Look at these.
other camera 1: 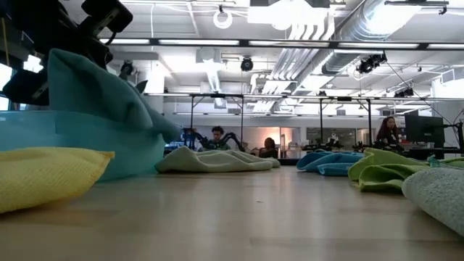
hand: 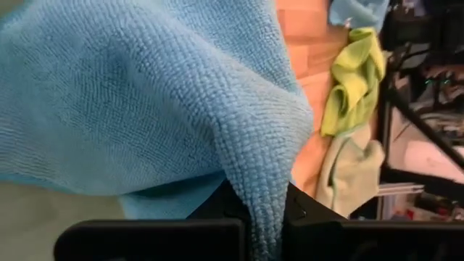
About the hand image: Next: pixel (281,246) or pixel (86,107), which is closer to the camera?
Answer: pixel (281,246)
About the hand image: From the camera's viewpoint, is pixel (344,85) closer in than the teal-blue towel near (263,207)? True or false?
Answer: False.
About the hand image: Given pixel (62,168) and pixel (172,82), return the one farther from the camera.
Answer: pixel (62,168)
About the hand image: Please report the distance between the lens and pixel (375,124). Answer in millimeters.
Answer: 591
